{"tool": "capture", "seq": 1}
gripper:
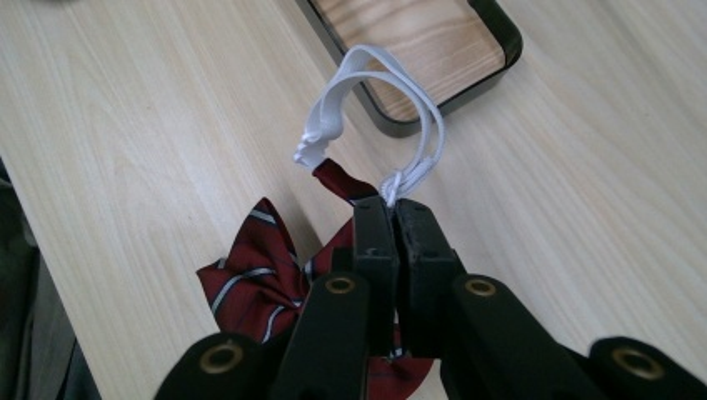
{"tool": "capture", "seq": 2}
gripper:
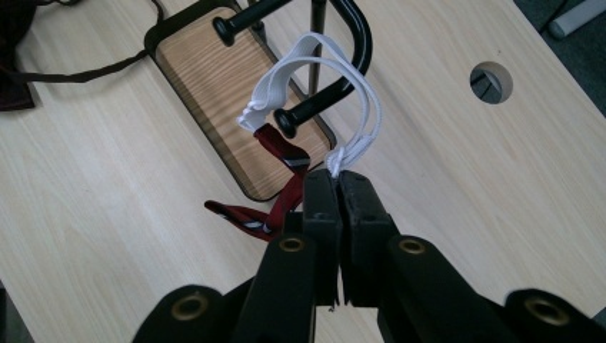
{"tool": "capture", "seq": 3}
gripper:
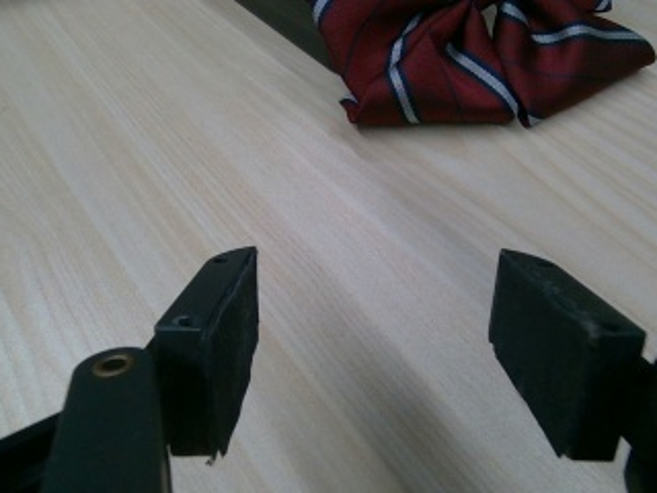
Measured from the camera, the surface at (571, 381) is 7.2 cm away.
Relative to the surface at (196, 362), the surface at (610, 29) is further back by 11.4 cm.
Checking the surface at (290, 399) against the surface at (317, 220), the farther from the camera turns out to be the surface at (317, 220).
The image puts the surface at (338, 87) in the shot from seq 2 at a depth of 10.1 cm.
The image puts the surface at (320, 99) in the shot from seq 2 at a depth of 10.2 cm.
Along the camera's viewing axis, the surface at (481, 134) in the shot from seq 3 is 18.7 cm out.
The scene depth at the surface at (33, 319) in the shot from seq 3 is 16.0 cm.
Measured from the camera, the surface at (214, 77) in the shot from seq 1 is 24.8 cm away.
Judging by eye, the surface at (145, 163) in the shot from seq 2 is 30.6 cm from the camera.
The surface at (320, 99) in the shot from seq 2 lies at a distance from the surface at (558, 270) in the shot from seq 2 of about 35.9 cm.
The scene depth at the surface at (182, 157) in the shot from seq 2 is 30.9 cm.
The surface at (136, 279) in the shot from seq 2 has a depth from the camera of 29.1 cm.
